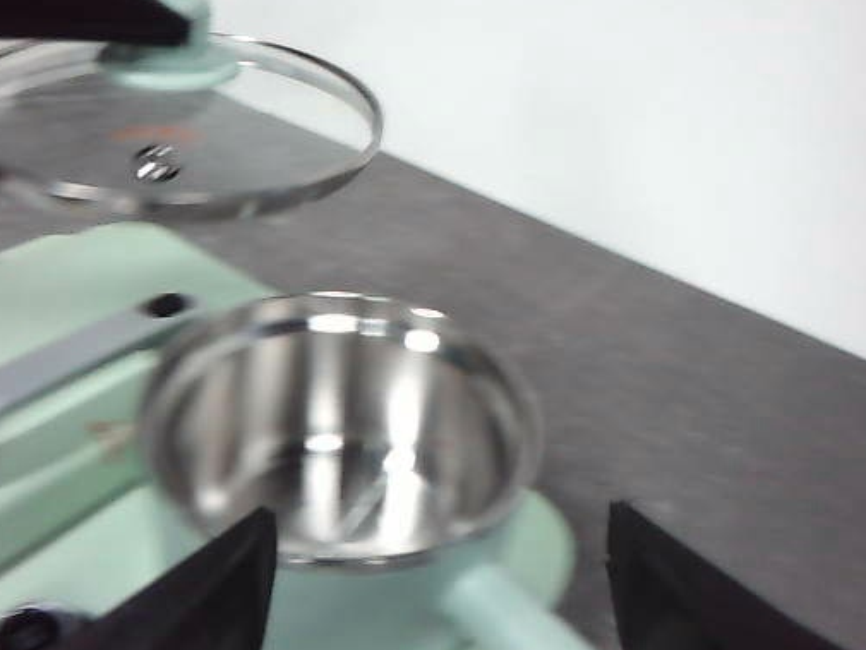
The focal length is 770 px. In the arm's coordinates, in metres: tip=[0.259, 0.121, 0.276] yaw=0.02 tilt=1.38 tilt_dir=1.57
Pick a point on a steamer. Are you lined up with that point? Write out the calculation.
Steamer: pixel (338, 470)
Going straight down, the gripper lands: below the picture
Offset right in the picture ≈ -0.031 m
Offset up in the picture ≈ 0.194 m
Picture right, in the arm's axes = (cos(yaw), sin(yaw)) = (cos(0.02), sin(0.02)) = (1.000, 0.020)
Picture up, in the arm's axes = (-sin(yaw), cos(yaw)) = (-0.020, 1.000)
Move = offset right × picture right + offset up × picture up = -0.031 × (1.000, 0.020) + 0.194 × (-0.020, 1.000) = (-0.035, 0.193) m
Goal = tip + move = (0.259, 0.121) + (-0.035, 0.193) = (0.224, 0.314) m
Length of the move = √((-0.035)² + 0.193²) = 0.196 m
Lined up (within 0.02 m)? 0.196 ≥ 0.02, so no
